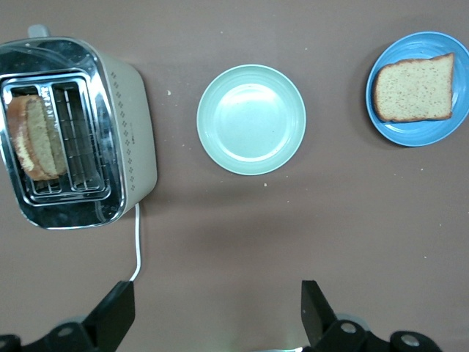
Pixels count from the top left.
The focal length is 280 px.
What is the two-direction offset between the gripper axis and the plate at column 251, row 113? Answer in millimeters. 37 mm right and 152 mm up
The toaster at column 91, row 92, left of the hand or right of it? left
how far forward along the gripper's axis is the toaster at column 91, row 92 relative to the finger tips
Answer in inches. roughly 8.1 in
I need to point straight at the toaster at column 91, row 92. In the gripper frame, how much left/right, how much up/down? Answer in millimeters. 173 mm left and 155 mm up
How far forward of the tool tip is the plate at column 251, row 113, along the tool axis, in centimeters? roughly 38.2 cm
